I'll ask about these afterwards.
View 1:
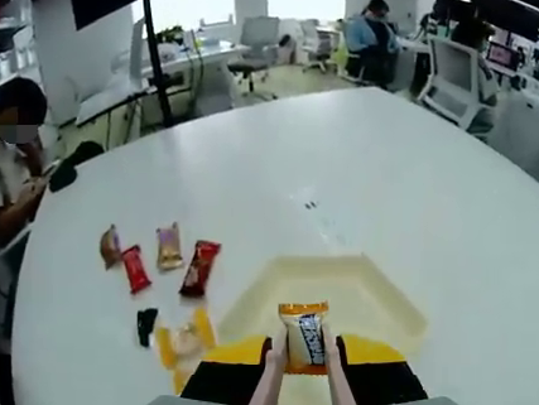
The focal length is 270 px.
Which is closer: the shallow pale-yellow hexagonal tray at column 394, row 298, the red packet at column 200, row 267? The shallow pale-yellow hexagonal tray
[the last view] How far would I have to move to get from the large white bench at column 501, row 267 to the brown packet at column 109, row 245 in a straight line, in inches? 24.1 inches
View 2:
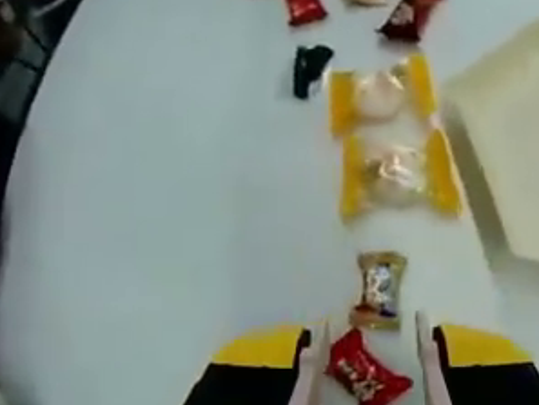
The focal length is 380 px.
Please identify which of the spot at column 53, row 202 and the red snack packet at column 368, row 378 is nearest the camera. The red snack packet at column 368, row 378
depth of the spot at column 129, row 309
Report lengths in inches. 9.1 inches
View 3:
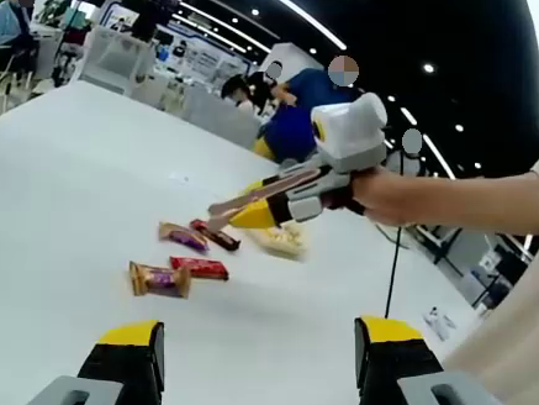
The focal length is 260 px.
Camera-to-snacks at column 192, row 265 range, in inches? 13.6 inches
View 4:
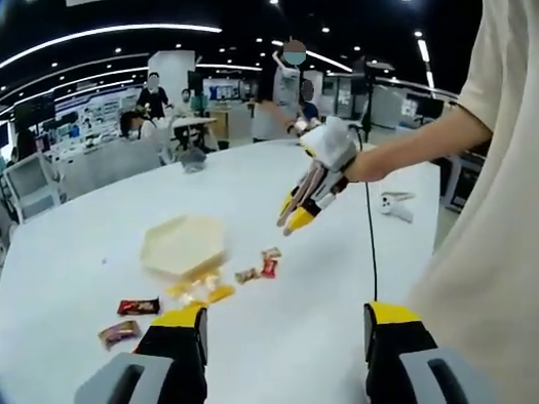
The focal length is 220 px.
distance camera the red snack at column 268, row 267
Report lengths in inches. 16.8 inches
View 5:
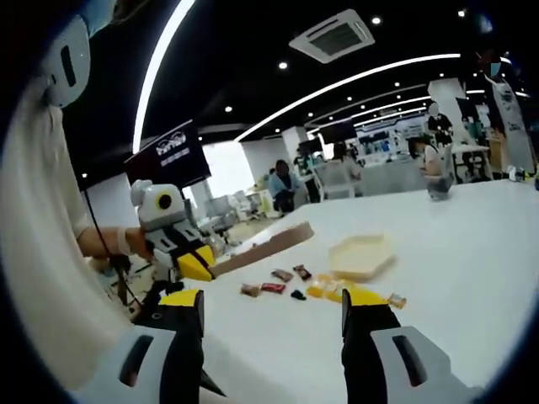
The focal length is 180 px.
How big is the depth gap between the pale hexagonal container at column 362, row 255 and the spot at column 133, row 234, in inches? 9.7 inches
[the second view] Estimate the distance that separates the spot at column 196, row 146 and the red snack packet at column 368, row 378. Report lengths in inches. 7.3 inches
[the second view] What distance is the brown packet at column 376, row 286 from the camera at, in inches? 7.7 inches
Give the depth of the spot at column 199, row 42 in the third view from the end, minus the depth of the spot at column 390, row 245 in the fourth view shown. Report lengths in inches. 180.5 inches
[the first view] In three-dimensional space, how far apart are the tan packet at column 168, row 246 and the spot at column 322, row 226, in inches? 8.9 inches
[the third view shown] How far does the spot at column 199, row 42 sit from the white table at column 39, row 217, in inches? 245.6 inches
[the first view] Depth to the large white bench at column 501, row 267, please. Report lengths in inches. 11.3 inches
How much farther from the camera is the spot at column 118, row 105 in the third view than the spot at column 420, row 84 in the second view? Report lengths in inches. 21.8 inches
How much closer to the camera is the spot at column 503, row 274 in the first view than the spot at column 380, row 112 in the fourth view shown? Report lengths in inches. 180.8 inches
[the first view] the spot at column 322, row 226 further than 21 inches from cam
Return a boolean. False
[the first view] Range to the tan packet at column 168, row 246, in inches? 14.2 inches
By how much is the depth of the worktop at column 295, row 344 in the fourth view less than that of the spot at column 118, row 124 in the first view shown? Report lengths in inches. 105.1 inches
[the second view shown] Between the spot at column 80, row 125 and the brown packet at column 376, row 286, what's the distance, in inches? 11.0 inches
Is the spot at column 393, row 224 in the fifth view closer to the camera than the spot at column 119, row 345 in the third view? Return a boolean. False
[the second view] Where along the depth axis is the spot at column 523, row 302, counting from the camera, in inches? 6.8 inches
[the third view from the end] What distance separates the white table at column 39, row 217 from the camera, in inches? 9.5 inches
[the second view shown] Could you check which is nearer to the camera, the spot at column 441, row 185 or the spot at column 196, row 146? The spot at column 441, row 185
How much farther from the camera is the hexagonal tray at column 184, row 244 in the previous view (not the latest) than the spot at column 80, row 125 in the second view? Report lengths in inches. 6.9 inches
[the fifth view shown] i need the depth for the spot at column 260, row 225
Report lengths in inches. 168.7 inches
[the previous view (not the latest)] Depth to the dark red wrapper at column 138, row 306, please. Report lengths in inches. 12.2 inches
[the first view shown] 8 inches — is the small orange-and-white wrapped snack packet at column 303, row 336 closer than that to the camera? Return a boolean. True
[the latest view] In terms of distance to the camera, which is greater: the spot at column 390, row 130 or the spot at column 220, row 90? The spot at column 390, row 130
